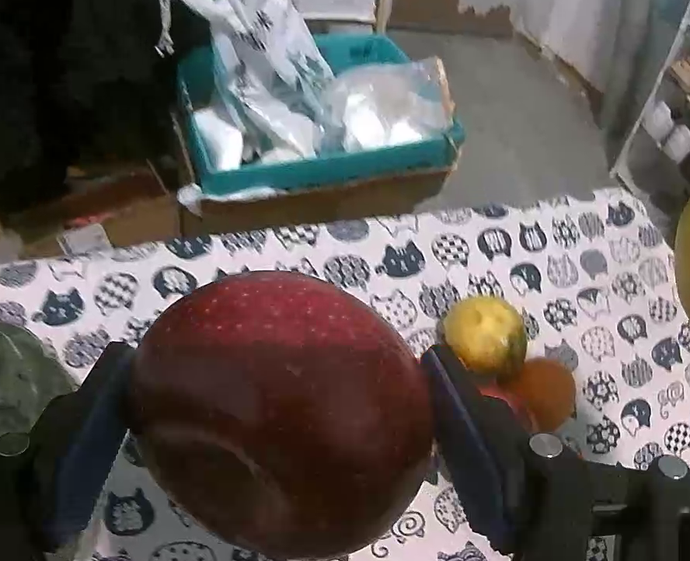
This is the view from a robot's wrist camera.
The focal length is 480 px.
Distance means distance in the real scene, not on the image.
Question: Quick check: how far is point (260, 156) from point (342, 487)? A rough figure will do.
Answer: 0.55 m

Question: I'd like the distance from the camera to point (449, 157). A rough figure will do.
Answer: 0.62 m

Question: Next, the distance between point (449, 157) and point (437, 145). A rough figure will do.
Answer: 0.03 m

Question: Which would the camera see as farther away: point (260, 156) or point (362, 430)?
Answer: point (260, 156)

